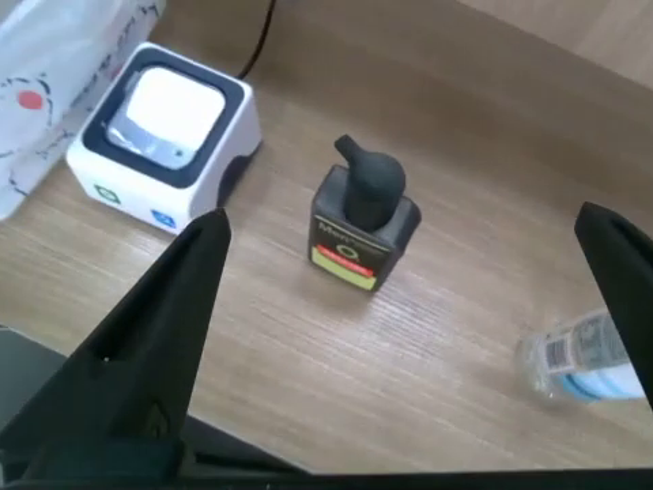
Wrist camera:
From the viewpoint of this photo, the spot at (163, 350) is 3.3 inches away.
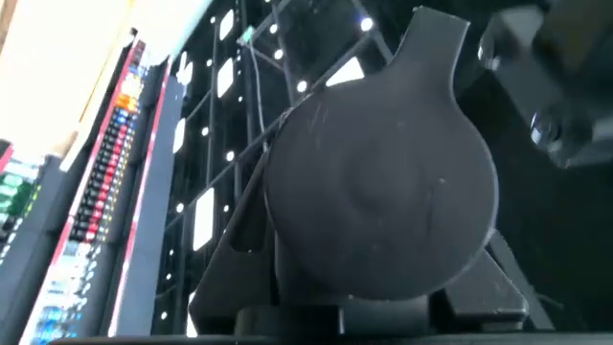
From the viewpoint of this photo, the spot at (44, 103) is 26.1 inches away.
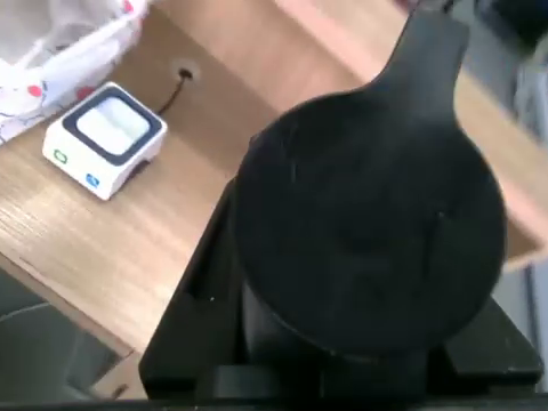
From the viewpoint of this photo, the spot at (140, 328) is 16.2 inches away.
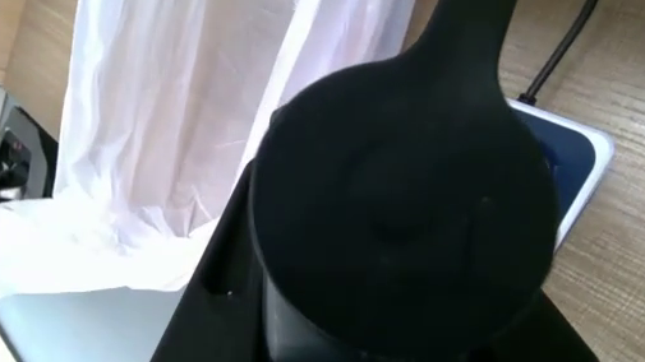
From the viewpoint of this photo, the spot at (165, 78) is 13.0 inches away.
